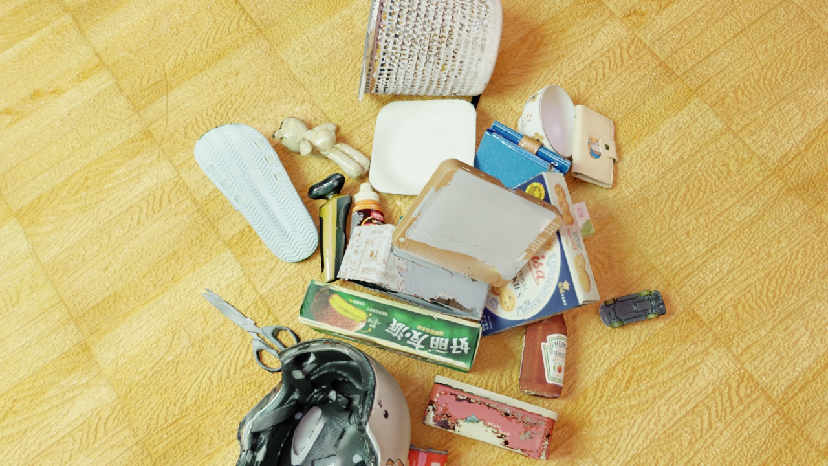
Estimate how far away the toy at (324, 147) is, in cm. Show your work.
Edge pixels: (281, 123), (370, 163)
Real size ≈ 15.4 cm
Size in the image = √((370 - 281)² + (163 - 123)²) = 98 px
Focal length ≈ 590 px
Depth = focal length × real size / size in the image = 590 × 15.4 / 98 = 92.7 cm
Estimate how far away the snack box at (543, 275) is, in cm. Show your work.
Edge pixels: (520, 184), (558, 314)
Real size ≈ 18.7 cm
Size in the image = √((558 - 520)² + (314 - 184)²) = 135 px
Depth = focal length × real size / size in the image = 590 × 18.7 / 135 = 81.7 cm
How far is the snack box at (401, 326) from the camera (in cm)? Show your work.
Edge pixels: (302, 301), (478, 348)
Real size ≈ 25.2 cm
Size in the image = √((478 - 302)² + (348 - 301)²) = 182 px
Depth = focal length × real size / size in the image = 590 × 25.2 / 182 = 81.7 cm
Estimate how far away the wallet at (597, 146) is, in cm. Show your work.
Edge pixels: (597, 112), (592, 183)
Real size ≈ 11.0 cm
Size in the image = √((597 - 592)² + (183 - 112)²) = 71 px
Depth = focal length × real size / size in the image = 590 × 11.0 / 71 = 91.4 cm
